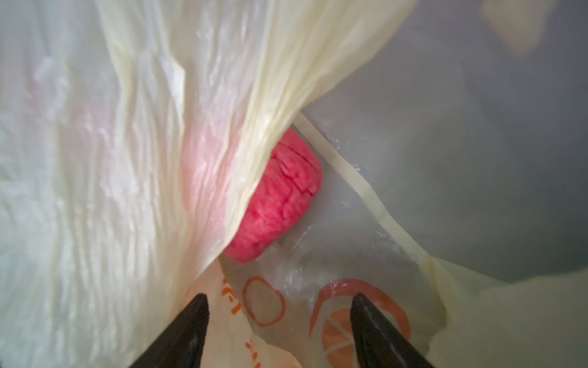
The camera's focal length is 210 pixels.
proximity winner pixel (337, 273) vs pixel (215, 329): pixel (215, 329)
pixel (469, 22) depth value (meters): 0.122
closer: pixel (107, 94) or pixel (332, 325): pixel (107, 94)
